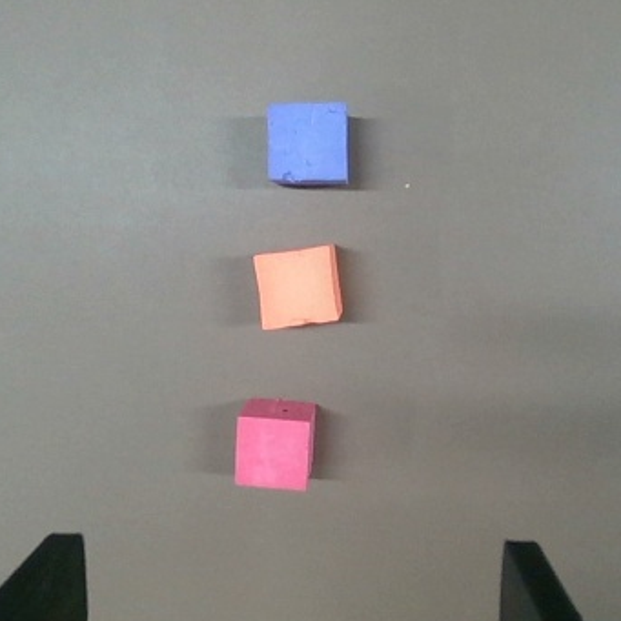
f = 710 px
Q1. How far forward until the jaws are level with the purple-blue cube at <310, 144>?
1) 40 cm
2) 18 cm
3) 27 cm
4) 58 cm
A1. 1)

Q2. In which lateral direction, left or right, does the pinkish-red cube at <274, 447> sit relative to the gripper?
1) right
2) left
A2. 2)

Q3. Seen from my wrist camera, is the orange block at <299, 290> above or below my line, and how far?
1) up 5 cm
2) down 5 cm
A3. 1)

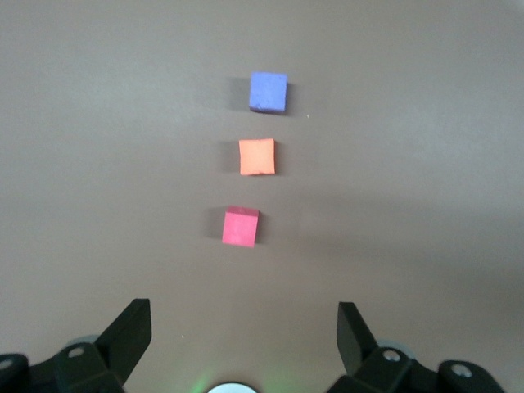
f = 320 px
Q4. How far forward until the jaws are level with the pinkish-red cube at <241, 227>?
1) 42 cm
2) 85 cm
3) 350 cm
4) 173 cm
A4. 1)

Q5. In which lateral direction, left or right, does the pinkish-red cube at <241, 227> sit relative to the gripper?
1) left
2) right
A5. 1)

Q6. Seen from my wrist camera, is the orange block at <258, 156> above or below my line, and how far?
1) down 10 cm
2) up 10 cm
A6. 2)

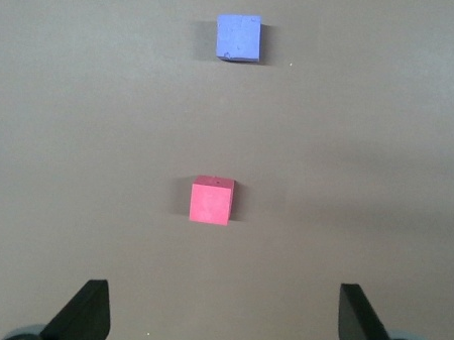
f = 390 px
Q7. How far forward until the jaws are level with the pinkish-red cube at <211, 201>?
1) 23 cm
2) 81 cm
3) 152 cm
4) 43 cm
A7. 4)

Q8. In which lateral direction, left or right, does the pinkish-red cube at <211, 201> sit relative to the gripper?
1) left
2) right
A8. 1)

